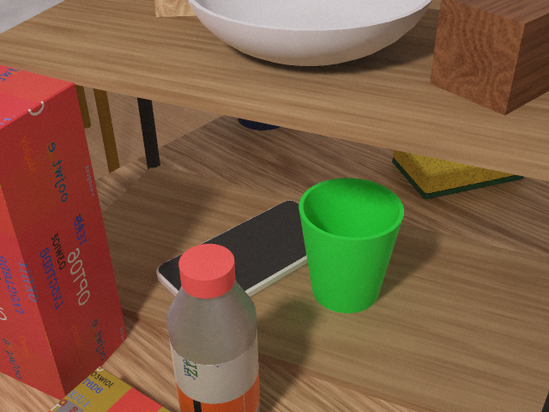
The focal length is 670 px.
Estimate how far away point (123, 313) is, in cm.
51.4
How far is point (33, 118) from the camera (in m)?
0.351
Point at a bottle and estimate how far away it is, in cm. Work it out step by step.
Position in the image: (214, 336)
Edges: (168, 330), (256, 326)
Span in pixels = √((256 - 168)² + (330 - 326)²) = 88 px
True span ≈ 4.9 cm
Depth = focal length × true span / span in pixels = 670 × 4.9 / 88 = 37.3 cm
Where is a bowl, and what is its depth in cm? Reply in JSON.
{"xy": [309, 15], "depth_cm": 45.6}
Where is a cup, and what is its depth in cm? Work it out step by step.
Position in the image: (346, 259)
Edges: (321, 304), (360, 179)
Span in pixels = √((360 - 321)² + (304 - 179)²) = 131 px
True span ≈ 9.9 cm
Depth = focal length × true span / span in pixels = 670 × 9.9 / 131 = 50.6 cm
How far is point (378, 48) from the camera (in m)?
0.378
